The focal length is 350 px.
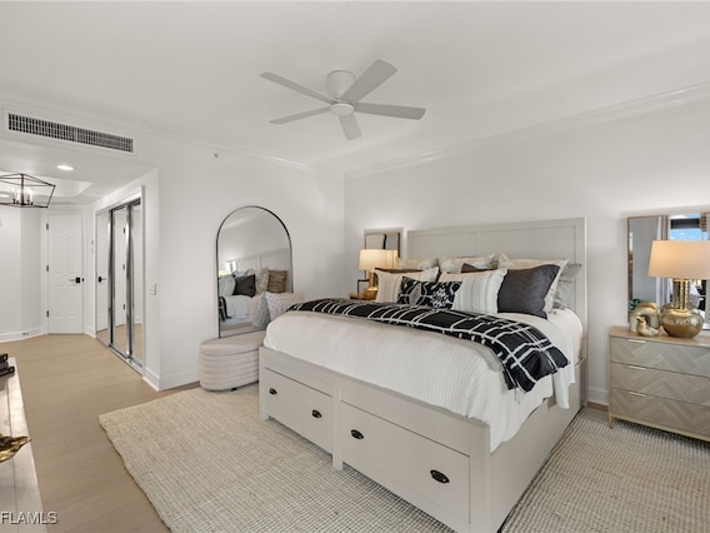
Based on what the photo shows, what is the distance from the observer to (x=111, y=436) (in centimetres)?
270

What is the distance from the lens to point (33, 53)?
7.54 ft

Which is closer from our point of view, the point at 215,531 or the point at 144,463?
the point at 215,531

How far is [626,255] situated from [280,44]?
3.11 meters

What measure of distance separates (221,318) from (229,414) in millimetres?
1308

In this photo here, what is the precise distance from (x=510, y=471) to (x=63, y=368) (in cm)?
501

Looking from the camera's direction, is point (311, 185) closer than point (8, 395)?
No

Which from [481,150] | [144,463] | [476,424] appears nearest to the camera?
[476,424]

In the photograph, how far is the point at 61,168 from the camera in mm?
3627

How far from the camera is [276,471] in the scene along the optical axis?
2.21 meters

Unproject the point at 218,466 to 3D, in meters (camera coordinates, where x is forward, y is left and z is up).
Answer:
(2.29, 0.87, -1.28)

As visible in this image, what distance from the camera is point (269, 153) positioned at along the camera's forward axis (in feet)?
14.3

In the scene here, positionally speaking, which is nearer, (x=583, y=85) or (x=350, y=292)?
(x=583, y=85)

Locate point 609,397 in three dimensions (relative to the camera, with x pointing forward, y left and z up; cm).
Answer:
(260, -197, -101)

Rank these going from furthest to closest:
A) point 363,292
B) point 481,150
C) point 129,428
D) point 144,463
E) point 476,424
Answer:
1. point 363,292
2. point 481,150
3. point 129,428
4. point 144,463
5. point 476,424

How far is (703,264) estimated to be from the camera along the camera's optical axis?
2.25 metres

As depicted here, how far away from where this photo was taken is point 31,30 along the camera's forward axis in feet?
6.82

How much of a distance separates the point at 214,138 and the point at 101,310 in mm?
3970

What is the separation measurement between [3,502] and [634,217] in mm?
3902

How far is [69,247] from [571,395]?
7618mm

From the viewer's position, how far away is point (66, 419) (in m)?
3.00

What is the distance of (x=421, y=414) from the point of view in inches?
68.2

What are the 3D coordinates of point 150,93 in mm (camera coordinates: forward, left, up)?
(2812, 1591, 1356)
